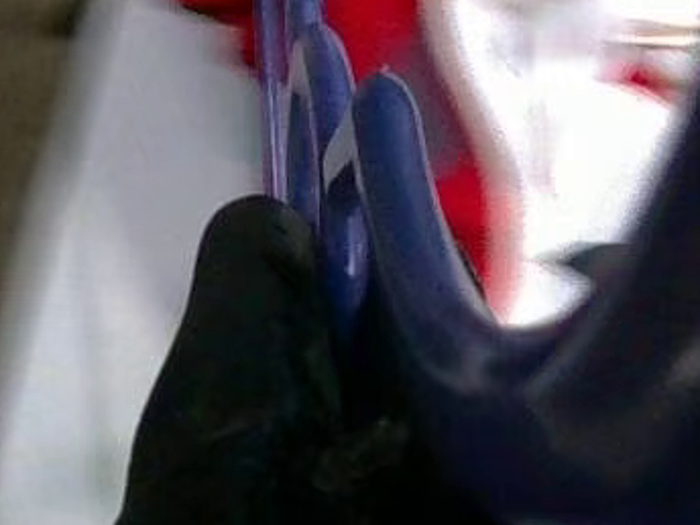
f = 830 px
Question: Is point [66, 367] further away from the camera than point [212, 294]?
Answer: Yes

Question: Tell me the distance from the viewpoint to point [253, 296].
Answer: Approx. 2.7 inches

Question: So how far away from us is point [149, 84] in this picture?
Answer: Approx. 9.6 inches

Question: Based on this photo, what's the distance between point [253, 296] and point [66, 367]?
Answer: Approx. 6.2 inches

